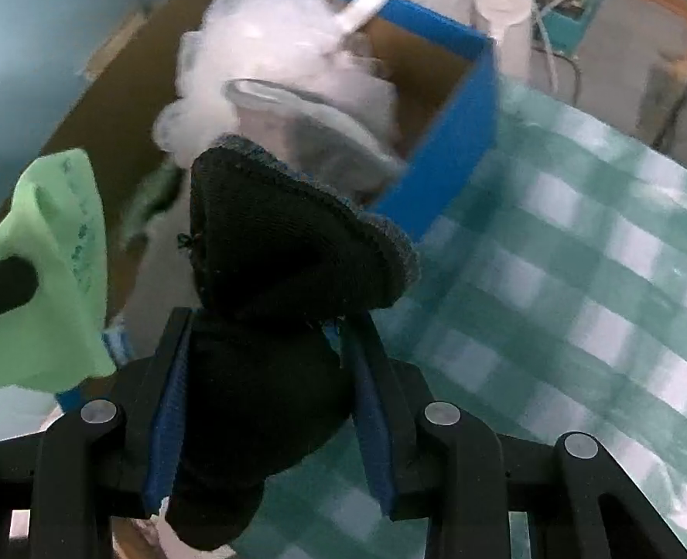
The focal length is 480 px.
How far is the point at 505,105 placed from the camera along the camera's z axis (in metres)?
0.310

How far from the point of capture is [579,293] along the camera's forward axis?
277 millimetres

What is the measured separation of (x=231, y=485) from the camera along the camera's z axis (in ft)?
0.338

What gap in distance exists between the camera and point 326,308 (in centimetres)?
10.0

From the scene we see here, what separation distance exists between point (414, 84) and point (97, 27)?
0.319 metres

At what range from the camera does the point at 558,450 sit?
0.248 feet

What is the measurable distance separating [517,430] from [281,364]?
0.222 meters

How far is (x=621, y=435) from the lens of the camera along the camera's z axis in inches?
9.87

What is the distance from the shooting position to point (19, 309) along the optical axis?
0.149 metres

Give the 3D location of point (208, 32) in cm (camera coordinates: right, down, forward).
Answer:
(-7.8, -14.6, 24.7)

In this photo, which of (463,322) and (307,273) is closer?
(307,273)

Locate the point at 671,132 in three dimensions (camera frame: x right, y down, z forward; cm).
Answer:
(62.7, -23.6, 70.8)

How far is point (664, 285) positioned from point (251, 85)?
0.911ft

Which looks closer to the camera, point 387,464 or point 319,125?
point 387,464

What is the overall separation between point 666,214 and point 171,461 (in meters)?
0.319

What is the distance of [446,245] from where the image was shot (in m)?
0.307

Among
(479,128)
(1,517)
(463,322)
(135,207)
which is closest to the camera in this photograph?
(1,517)
